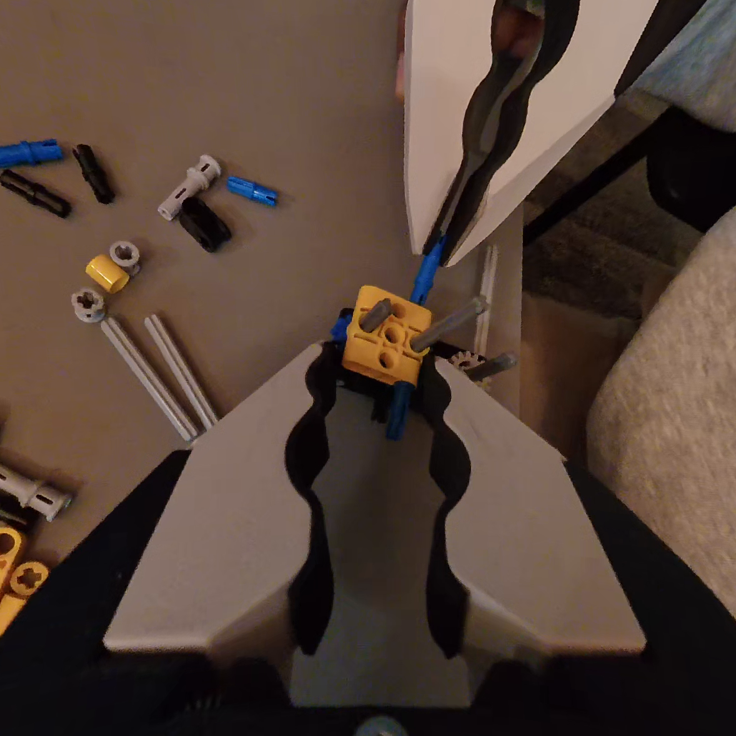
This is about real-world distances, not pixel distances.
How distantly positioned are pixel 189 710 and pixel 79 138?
0.160m

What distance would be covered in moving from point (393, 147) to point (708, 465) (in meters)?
0.167

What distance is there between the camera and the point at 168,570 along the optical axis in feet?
0.235

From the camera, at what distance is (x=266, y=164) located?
0.181 metres

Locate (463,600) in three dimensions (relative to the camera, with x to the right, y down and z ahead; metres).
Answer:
(0.014, 0.033, 0.068)

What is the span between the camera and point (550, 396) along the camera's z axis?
261 millimetres

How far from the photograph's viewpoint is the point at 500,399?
19.1 centimetres

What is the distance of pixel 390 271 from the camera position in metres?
0.189

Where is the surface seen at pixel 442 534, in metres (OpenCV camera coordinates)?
(0.012, 0.027, 0.078)

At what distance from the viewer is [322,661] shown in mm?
140

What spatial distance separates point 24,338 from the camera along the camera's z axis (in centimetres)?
13.6

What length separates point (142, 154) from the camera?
0.164 meters

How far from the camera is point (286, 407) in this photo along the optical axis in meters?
0.107

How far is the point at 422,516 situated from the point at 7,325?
13.0cm

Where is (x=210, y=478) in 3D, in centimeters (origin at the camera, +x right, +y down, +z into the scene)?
(-2.7, 2.0, 8.9)

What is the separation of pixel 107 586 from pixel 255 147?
0.153 metres
